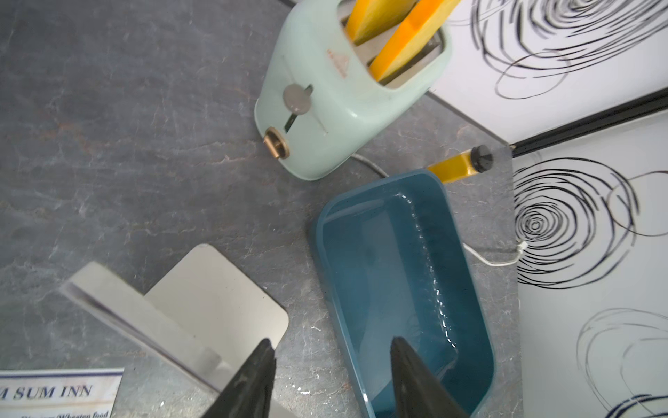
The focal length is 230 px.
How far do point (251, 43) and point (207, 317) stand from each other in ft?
1.155

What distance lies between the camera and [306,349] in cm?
31.5

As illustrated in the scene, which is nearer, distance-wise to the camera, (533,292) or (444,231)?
(444,231)

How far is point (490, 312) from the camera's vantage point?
0.513m

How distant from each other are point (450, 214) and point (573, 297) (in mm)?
426

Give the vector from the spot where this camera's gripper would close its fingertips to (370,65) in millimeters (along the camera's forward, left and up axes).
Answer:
(127, -37, 180)

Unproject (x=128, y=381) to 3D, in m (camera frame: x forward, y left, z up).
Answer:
(0.229, 0.201, -0.157)

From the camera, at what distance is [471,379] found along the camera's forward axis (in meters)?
0.374

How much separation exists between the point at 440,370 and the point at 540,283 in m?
0.392

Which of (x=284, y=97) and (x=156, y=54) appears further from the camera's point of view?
(x=156, y=54)

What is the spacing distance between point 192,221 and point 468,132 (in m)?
0.608

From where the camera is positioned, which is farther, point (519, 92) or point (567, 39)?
point (519, 92)

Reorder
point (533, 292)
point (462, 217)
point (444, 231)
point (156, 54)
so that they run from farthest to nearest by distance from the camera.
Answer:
1. point (533, 292)
2. point (462, 217)
3. point (444, 231)
4. point (156, 54)

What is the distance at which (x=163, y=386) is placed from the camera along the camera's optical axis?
24.1 cm

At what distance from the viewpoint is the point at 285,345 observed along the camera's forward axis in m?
0.303

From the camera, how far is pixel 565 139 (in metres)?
0.597

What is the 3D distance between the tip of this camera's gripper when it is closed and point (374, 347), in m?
0.307

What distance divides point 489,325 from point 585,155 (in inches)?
18.09

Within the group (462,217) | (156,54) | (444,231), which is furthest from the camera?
(462,217)

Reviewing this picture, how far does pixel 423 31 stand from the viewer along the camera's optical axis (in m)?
0.202

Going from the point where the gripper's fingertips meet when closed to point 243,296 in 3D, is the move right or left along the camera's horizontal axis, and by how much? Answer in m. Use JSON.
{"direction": "left", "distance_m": 0.109}

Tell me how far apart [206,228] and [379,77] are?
0.809 ft

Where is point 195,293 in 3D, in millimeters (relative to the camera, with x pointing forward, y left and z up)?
(264, 154, -86)

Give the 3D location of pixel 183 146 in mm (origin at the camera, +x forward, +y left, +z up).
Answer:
(281, 179, 73)

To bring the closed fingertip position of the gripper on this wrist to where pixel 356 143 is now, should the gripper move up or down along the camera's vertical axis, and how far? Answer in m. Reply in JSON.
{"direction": "up", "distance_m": 0.115}

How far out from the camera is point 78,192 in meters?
0.232

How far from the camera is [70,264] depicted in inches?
8.77
